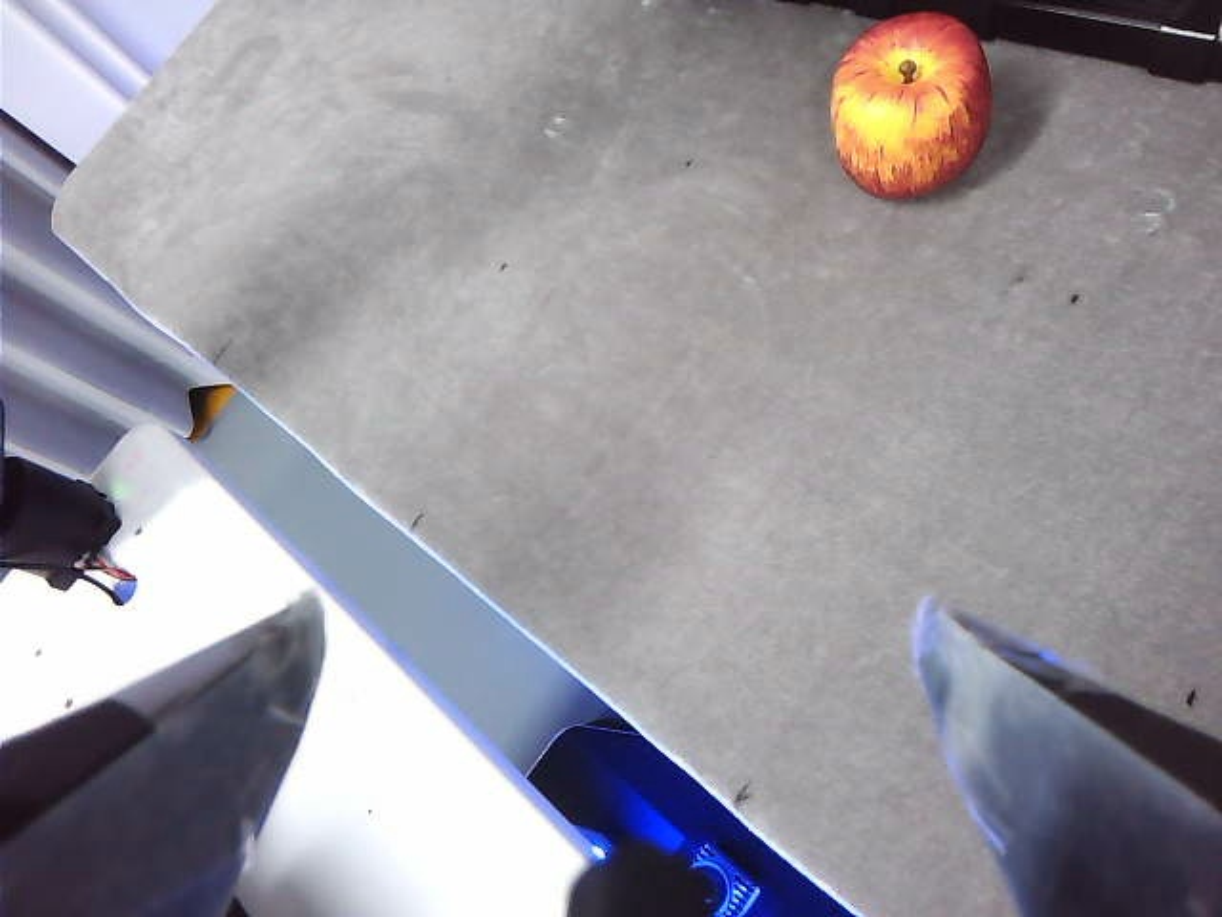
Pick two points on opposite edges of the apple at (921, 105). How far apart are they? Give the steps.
True size ≈ 6.6 cm
Opposite edges: (831, 105), (990, 105)
Apparent size = 990 - 831 = 159 px
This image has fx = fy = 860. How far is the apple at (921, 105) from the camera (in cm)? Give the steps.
Distance = focal length × true size / apparent size = 860 × 6.6 / 159 = 35.7 cm
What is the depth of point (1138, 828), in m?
0.09
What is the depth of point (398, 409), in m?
0.49
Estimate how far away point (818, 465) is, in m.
0.38
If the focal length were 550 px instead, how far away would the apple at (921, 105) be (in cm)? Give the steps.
Distance = focal length × true size / apparent size = 550 × 6.6 / 159 = 22.8 cm
